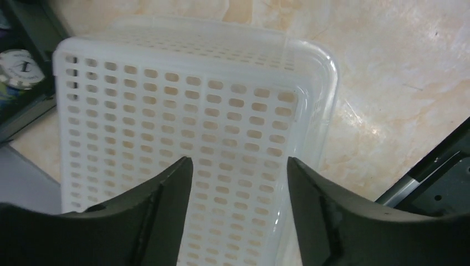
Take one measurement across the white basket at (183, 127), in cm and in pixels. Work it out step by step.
Physical size ≈ 24.7 cm
Opposite edges: (59, 127), (321, 158)
Size in pixels = √((321 - 59)² + (158 - 127)²) = 264 px
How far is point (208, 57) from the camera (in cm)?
15.9
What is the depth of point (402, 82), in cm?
23.0
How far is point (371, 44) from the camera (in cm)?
22.7
